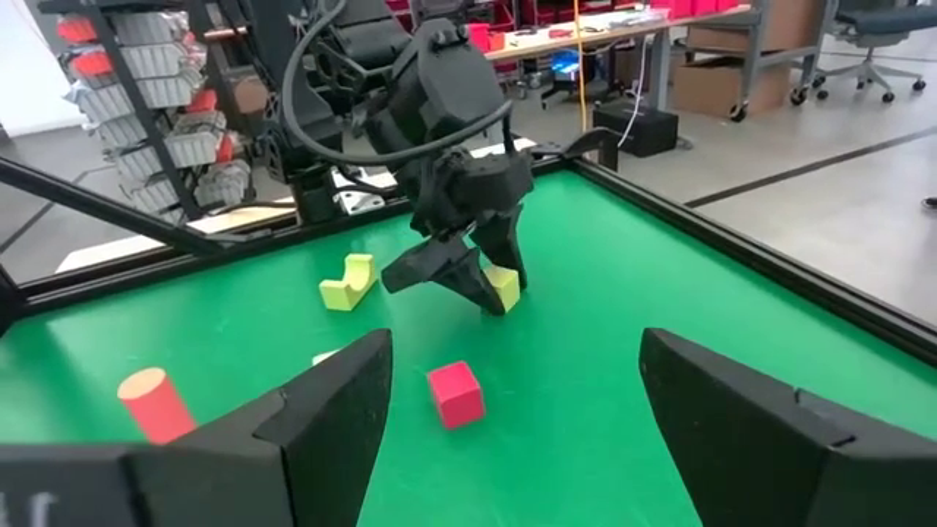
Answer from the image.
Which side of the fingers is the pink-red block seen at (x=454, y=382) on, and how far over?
I'd say 2.4 centimetres to the left.
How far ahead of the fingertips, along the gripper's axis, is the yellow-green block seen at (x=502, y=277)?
30.5 centimetres more.
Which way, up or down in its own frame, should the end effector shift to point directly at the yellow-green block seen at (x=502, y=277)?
The gripper should go down.
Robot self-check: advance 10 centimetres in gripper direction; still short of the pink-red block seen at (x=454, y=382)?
yes
